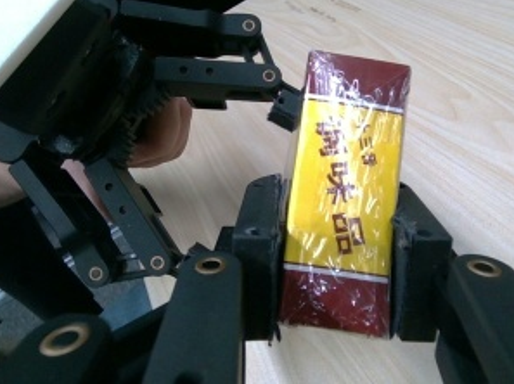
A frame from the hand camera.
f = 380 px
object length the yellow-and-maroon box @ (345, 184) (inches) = 2.4
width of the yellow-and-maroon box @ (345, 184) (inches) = 0.9
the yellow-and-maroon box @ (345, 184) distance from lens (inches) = 3.4
